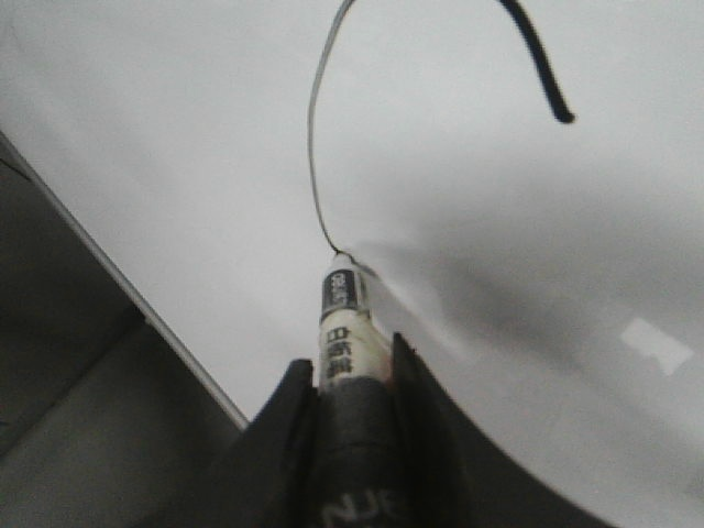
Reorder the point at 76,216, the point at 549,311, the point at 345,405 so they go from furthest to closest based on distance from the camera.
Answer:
the point at 76,216 > the point at 549,311 > the point at 345,405

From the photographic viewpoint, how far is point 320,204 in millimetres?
205

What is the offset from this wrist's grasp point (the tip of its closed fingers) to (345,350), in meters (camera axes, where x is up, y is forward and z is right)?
(0.011, -0.001, -0.004)

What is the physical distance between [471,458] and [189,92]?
0.698ft

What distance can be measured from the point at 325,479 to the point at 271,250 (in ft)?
0.599

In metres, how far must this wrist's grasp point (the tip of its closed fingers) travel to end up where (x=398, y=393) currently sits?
0.021

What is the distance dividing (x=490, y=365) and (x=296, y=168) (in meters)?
0.100

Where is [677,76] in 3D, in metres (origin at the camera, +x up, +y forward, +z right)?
(0.033, 0.102, 0.061)

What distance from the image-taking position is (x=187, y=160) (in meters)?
0.272

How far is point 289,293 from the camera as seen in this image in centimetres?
25.2

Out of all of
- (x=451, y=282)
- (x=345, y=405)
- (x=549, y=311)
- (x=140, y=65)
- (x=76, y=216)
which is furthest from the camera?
(x=76, y=216)

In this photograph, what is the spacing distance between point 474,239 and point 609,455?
0.071m

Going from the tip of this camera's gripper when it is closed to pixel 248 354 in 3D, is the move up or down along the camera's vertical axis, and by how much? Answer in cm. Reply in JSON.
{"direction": "down", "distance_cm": 2.9}

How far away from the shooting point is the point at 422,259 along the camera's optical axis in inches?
6.93

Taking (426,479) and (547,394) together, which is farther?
(547,394)

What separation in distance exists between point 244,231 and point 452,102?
14.3 cm

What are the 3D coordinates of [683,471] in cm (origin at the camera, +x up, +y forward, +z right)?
(-5.5, 13.7, 8.4)

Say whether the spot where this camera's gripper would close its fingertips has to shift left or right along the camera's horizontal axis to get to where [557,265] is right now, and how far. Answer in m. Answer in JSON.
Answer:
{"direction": "right", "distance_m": 0.050}

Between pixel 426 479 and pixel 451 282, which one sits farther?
pixel 451 282

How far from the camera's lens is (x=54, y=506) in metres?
1.113

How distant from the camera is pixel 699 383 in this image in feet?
0.408

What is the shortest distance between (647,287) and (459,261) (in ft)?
0.174

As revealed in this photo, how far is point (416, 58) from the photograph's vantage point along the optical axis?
0.145 metres

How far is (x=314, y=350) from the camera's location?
25.9 centimetres

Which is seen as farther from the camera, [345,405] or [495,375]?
[495,375]

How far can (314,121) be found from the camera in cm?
18.7

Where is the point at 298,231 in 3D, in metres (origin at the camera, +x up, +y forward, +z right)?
(0.008, 0.224, -0.021)
